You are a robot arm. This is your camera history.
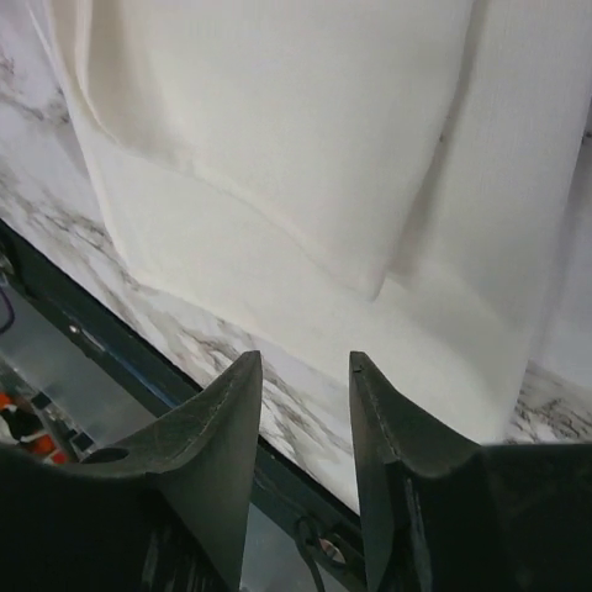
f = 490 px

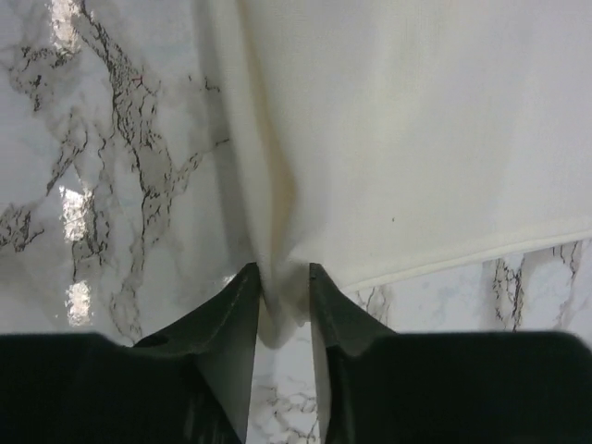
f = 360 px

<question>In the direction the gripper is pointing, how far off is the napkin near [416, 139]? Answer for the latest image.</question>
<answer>62 mm.</answer>
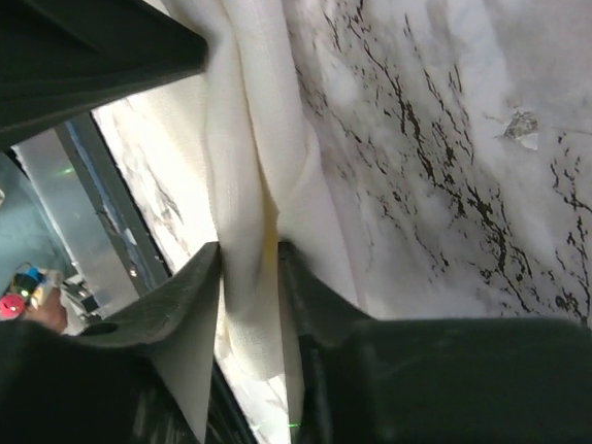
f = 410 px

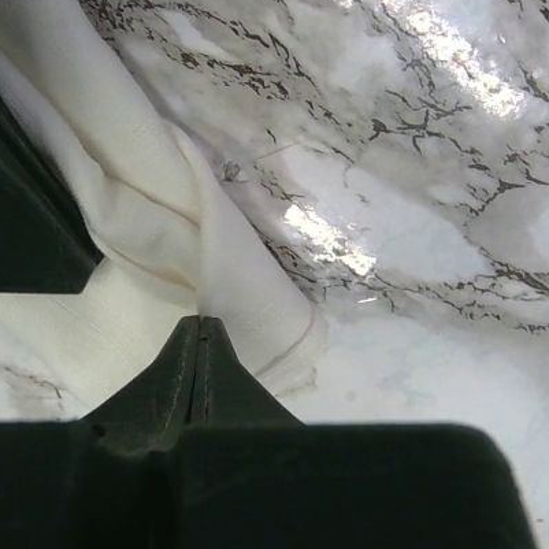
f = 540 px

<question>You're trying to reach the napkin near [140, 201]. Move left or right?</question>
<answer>Left.</answer>
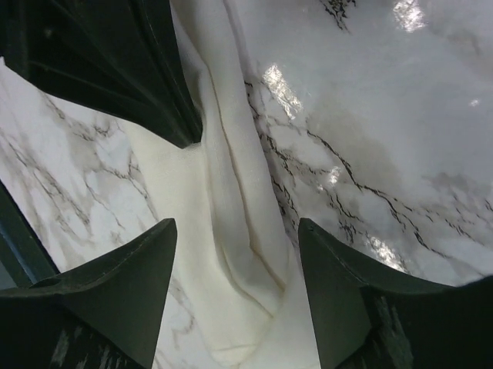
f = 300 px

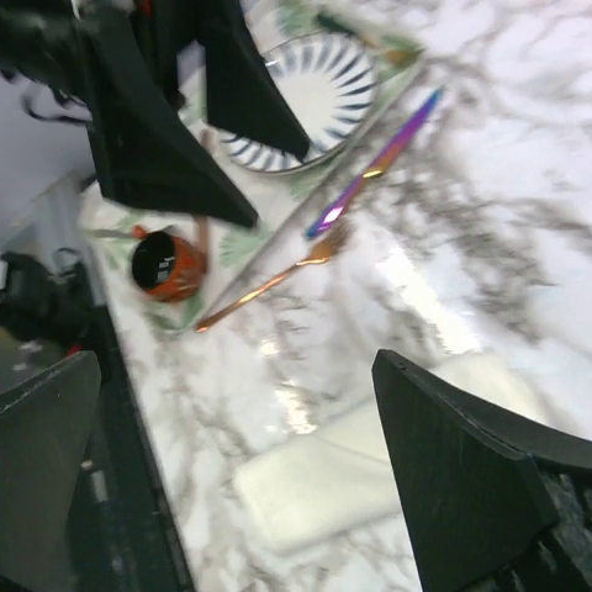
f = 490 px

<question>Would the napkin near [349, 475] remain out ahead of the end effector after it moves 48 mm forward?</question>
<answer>Yes.</answer>
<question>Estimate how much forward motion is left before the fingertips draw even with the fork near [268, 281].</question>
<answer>281 mm.</answer>
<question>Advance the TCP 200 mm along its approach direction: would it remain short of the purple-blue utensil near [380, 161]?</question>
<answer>Yes.</answer>
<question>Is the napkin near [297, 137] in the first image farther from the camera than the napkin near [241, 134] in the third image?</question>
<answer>Yes.</answer>
